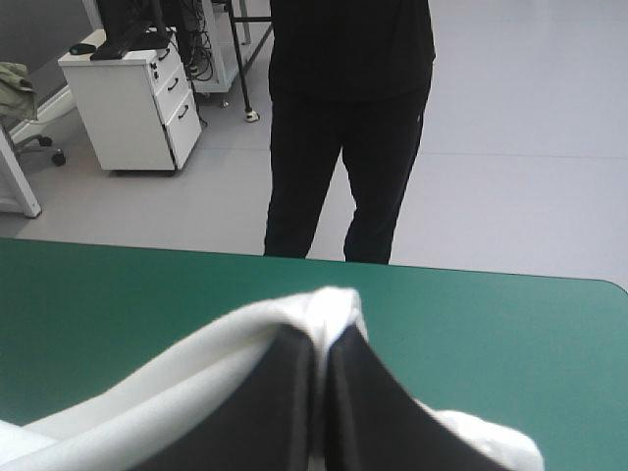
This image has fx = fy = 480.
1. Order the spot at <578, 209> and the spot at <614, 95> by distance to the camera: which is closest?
the spot at <578, 209>
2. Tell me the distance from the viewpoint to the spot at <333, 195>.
2.12 metres
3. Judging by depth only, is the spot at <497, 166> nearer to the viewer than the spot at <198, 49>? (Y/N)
Y
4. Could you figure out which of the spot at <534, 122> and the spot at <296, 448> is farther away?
the spot at <534, 122>
